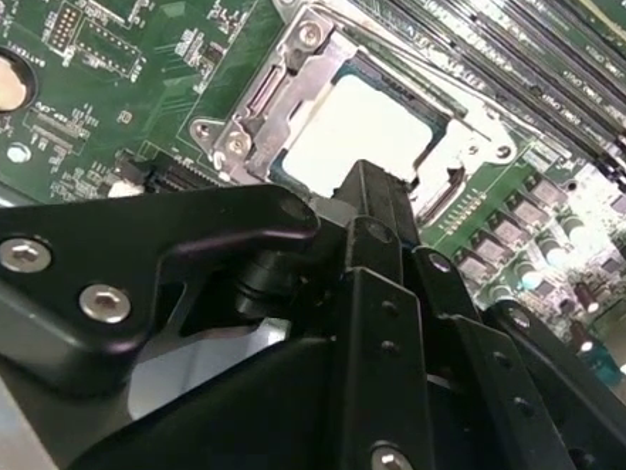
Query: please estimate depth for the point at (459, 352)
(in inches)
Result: ~3.7 in
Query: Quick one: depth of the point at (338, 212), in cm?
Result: ~13.2 cm
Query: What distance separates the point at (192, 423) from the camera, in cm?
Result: ~6.6 cm
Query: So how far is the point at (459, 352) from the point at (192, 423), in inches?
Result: ~1.9 in
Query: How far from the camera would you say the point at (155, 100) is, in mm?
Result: ~200 mm
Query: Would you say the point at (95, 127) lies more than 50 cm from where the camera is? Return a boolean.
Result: False
